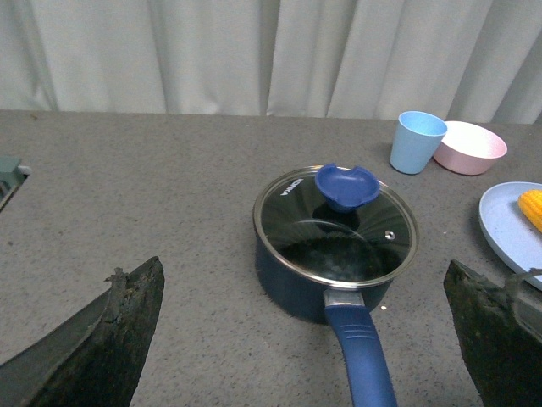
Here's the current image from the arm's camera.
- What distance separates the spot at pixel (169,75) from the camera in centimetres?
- 62.7 cm
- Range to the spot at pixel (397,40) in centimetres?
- 60.9 cm
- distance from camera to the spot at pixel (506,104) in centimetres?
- 73.1 cm
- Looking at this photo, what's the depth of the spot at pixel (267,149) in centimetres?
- 59.5 cm
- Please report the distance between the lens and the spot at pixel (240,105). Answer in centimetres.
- 66.5 cm
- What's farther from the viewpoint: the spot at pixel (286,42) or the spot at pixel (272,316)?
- the spot at pixel (286,42)
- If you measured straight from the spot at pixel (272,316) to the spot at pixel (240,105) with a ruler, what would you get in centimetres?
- 44.6 cm
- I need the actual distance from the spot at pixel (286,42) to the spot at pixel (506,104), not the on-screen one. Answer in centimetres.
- 51.3 cm
